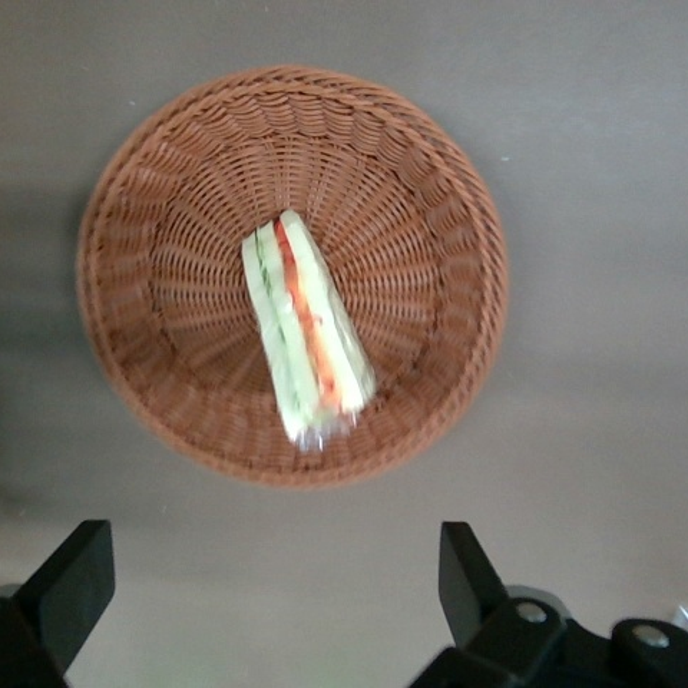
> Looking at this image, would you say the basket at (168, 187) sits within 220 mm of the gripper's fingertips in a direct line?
no
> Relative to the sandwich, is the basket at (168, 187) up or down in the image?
up
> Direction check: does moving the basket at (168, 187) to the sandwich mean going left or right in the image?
right
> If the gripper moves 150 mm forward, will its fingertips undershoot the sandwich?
yes
